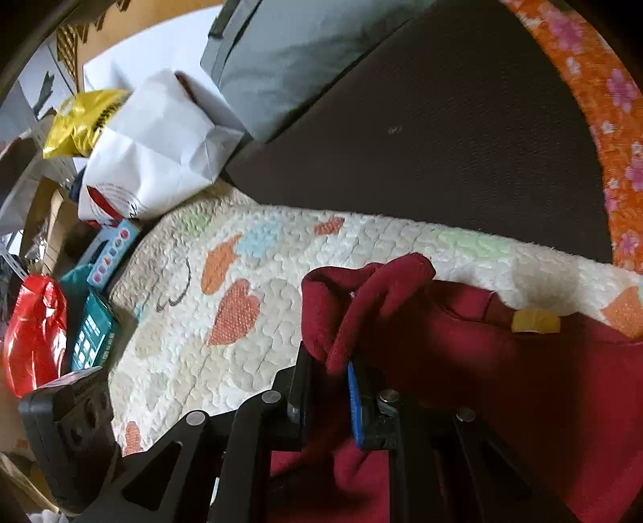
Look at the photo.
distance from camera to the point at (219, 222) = 47.0 cm.
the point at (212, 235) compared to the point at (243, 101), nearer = The point at (243, 101).
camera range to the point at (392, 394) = 7.3 cm.
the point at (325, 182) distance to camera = 32.3 cm.
